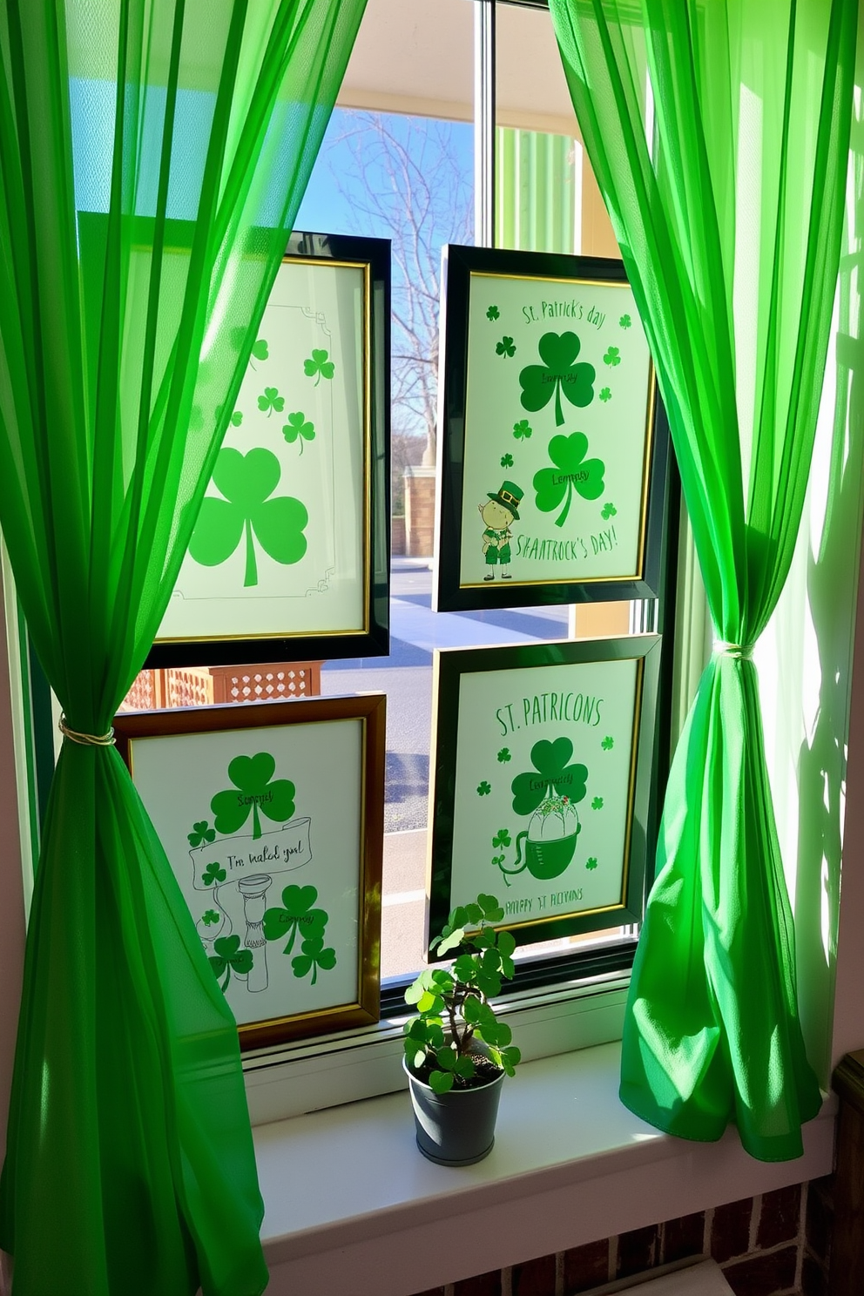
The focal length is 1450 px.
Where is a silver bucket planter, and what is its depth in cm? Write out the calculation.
Position in the image: (455, 1120)
Edge pixels: (411, 1098), (494, 1141)
Apparent size = √((494 − 411)² + (1141 − 1098)²) = 93 px
Actual size ≈ 8.0 cm
Depth = focal length × actual size ÷ apparent size = 1450 × 8.0 ÷ 93 = 124.7 cm
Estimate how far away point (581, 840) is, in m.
1.417
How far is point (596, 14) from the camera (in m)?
1.164
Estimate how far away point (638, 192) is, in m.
1.192
